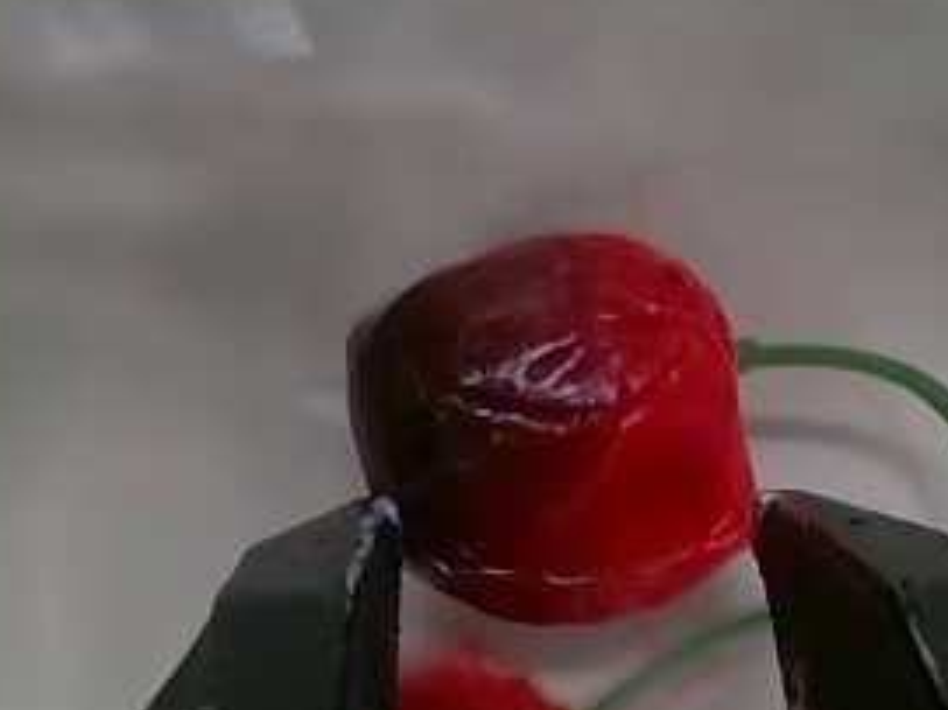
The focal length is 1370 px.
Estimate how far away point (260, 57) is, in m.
0.110
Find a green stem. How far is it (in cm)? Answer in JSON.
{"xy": [883, 365], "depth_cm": 11.5}
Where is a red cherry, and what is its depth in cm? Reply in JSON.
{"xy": [547, 424], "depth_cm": 9.7}
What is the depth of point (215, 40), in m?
0.109
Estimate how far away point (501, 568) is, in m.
0.099
